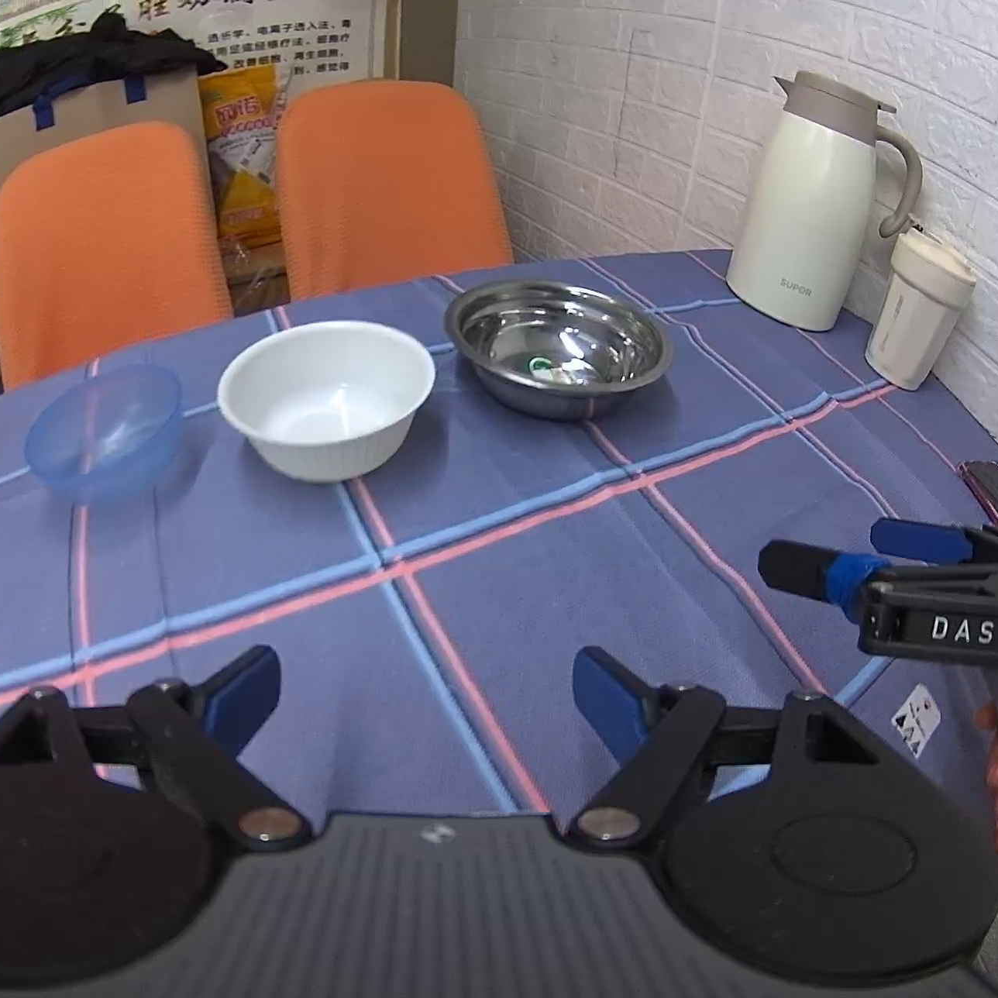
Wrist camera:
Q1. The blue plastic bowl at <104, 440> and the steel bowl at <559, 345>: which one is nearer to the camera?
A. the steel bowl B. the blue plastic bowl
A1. B. the blue plastic bowl

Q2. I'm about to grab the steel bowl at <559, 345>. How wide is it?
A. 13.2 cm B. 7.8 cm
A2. A. 13.2 cm

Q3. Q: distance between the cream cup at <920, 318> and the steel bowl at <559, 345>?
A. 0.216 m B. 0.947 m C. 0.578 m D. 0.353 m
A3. D. 0.353 m

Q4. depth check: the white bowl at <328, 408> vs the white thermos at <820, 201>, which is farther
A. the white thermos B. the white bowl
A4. A. the white thermos

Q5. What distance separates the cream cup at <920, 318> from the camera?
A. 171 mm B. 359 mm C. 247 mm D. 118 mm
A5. B. 359 mm

